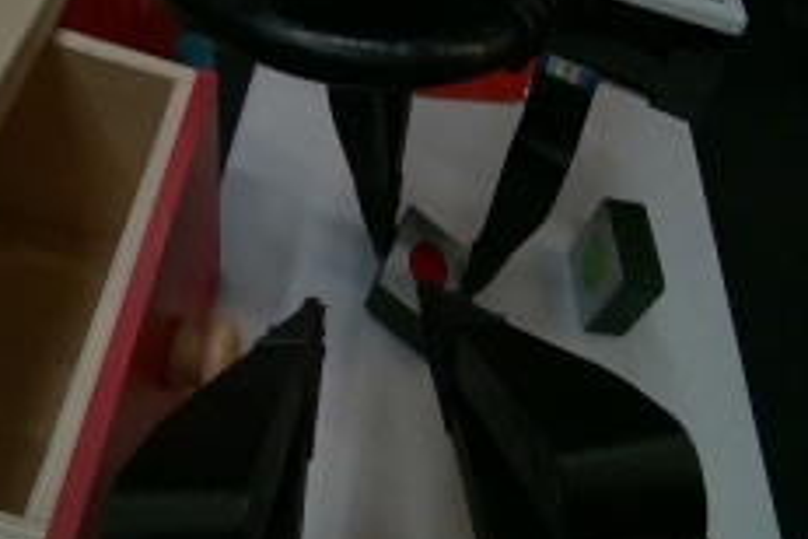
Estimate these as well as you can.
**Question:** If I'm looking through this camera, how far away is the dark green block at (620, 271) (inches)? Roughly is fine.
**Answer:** 9 in

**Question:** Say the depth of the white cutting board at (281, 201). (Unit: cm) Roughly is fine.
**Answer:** 27 cm

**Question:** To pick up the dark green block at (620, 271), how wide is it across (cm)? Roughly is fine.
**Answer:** 4 cm

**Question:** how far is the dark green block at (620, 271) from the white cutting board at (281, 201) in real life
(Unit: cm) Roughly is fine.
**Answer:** 16 cm

